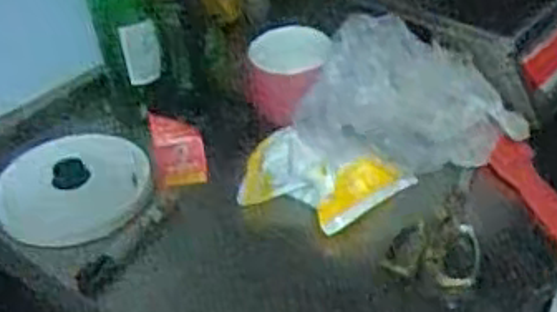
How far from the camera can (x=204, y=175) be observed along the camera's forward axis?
0.956 m

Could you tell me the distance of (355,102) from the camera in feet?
2.900

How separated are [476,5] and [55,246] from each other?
0.584m

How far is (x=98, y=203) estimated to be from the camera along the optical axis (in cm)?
93.4

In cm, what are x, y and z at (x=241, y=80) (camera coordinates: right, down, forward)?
(-4.0, -8.2, 101.0)

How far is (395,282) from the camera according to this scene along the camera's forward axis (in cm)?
88.5

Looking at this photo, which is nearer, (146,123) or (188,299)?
(188,299)

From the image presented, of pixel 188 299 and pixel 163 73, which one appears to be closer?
pixel 188 299

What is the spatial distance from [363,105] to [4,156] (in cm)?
38.9

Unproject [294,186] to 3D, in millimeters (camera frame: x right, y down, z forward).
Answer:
(15, 29, 888)

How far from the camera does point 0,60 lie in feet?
3.718

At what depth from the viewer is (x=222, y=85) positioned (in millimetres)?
1023

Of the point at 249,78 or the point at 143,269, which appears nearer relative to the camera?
the point at 143,269

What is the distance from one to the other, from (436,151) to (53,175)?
1.253 feet

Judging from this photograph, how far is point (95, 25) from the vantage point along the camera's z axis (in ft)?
3.364

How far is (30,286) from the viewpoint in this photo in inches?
36.32

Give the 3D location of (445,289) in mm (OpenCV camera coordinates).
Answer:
(158, 127, 875)

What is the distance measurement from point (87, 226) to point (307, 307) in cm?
23.0

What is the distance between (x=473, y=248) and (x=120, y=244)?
1.116ft

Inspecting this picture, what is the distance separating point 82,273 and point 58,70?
1.003 ft

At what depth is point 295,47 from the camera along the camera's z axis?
1028 mm
